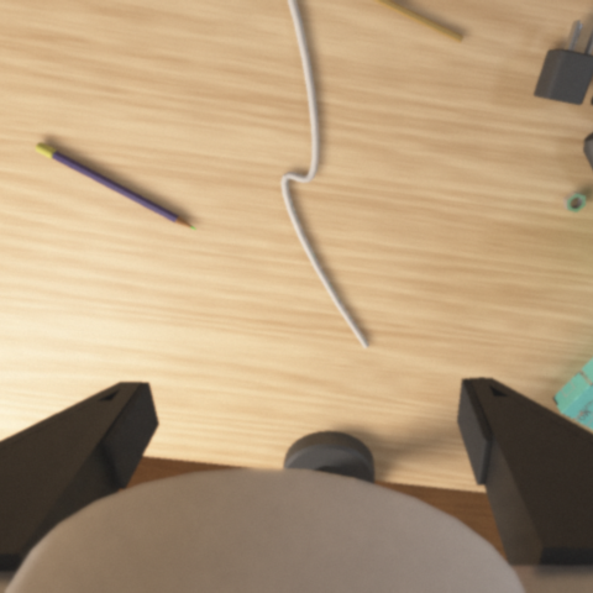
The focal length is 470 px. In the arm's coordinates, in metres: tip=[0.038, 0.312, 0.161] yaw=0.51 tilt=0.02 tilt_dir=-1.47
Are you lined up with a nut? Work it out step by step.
Nut: at (577, 205)
Spot straight below the gripper: (336, 167)
Gap right in the picture ≈ 0.176 m
Gap up in the picture ≈ -0.028 m
Picture right, in the arm's axes = (cos(yaw), sin(yaw)) = (cos(0.51), sin(0.51)) = (0.873, 0.488)
Picture up, in the arm's axes = (-sin(yaw), cos(yaw)) = (-0.488, 0.873)
Move = gap right * picture right + gap up * picture up = 0.176 * (0.873, 0.488) + (-0.028) * (-0.488, 0.873) = (0.167, 0.061) m
Target = tip + move = (0.038, 0.312) + (0.167, 0.061) = (0.205, 0.373) m
Length of the move = sqrt(0.167^2 + 0.061^2) = 0.178 m
Lined up (within 0.02 m)? 0.178 >= 0.02, so no
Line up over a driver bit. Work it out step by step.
Driver bit: at (420, 20)
Spot straight below the gripper: (336, 167)
Gap right in the picture ≈ 0.054 m
Gap up in the picture ≈ 0.090 m
Picture right, in the arm's axes = (cos(yaw), sin(yaw)) = (cos(0.51), sin(0.51)) = (0.873, 0.488)
Picture up, in the arm's axes = (-sin(yaw), cos(yaw)) = (-0.488, 0.873)
Move = gap right * picture right + gap up * picture up = 0.054 * (0.873, 0.488) + 0.090 * (-0.488, 0.873) = (0.003, 0.105) m
Target = tip + move = (0.038, 0.312) + (0.003, 0.105) = (0.041, 0.417) m
Length of the move = sqrt(0.003^2 + 0.105^2) = 0.105 m
Lined up before moving (within 0.02 m)? 0.105 >= 0.02, so no
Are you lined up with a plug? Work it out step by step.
Plug: at (568, 69)
Spot straight below the gripper: (336, 167)
Gap right in the picture ≈ 0.143 m
Gap up in the picture ≈ 0.062 m
Picture right, in the arm's axes = (cos(yaw), sin(yaw)) = (cos(0.51), sin(0.51)) = (0.873, 0.488)
Picture up, in the arm's axes = (-sin(yaw), cos(yaw)) = (-0.488, 0.873)
Move = gap right * picture right + gap up * picture up = 0.143 * (0.873, 0.488) + 0.062 * (-0.488, 0.873) = (0.095, 0.124) m
Target = tip + move = (0.038, 0.312) + (0.095, 0.124) = (0.133, 0.436) m
Length of the move = sqrt(0.095^2 + 0.124^2) = 0.156 m
Lined up (within 0.02 m)? 0.156 >= 0.02, so no
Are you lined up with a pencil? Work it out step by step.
Pencil: at (110, 184)
Spot straight below the gripper: (336, 167)
Gap right in the picture ≈ -0.161 m
Gap up in the picture ≈ -0.009 m
Picture right, in the arm's axes = (cos(yaw), sin(yaw)) = (cos(0.51), sin(0.51)) = (0.873, 0.488)
Picture up, in the arm's axes = (-sin(yaw), cos(yaw)) = (-0.488, 0.873)
Move = gap right * picture right + gap up * picture up = -0.161 * (0.873, 0.488) + (-0.009) * (-0.488, 0.873) = (-0.136, -0.086) m
Target = tip + move = (0.038, 0.312) + (-0.136, -0.086) = (-0.098, 0.226) m
Length of the move = sqrt((-0.136)^2 + (-0.086)^2) = 0.161 m
Lined up (within 0.02 m)? 0.161 >= 0.02, so no
